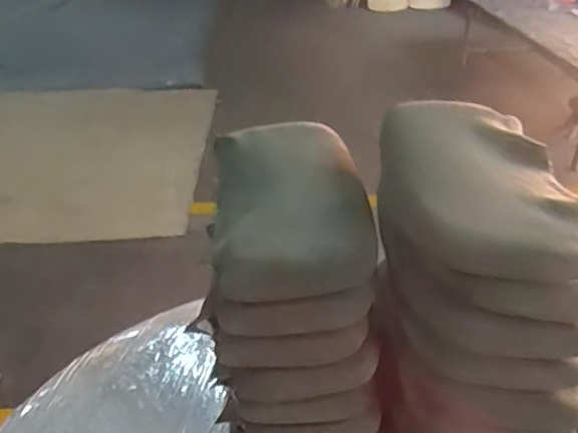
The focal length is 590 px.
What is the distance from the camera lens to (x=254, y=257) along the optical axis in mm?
673

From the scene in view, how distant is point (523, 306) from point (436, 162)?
14.19 inches

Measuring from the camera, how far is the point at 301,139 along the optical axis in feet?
3.13

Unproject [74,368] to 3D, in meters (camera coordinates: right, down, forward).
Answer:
(-0.385, 0.273, 1.070)

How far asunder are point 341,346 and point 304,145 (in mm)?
342

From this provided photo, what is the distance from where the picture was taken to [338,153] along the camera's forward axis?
95.1 cm

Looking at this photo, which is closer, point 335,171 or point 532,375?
point 532,375

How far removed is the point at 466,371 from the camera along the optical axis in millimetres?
725

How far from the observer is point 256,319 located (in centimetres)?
71.3

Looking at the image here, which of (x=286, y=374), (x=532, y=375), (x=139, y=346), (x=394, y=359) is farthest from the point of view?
(x=139, y=346)

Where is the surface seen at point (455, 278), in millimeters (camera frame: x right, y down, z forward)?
(190, 71, 680)

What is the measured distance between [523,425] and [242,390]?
0.36 metres

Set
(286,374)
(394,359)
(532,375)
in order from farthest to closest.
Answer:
(394,359)
(286,374)
(532,375)

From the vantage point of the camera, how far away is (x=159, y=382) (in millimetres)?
1023

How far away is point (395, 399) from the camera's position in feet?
2.76

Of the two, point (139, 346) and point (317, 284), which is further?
point (139, 346)

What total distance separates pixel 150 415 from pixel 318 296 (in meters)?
0.43

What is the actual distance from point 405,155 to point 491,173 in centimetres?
13.8

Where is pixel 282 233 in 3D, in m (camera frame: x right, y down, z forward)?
(-0.008, 0.020, 0.720)

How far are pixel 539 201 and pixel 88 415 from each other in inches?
29.59

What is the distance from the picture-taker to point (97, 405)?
97.7 cm

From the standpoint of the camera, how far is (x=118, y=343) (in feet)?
3.65

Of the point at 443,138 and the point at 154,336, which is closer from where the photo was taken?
the point at 443,138
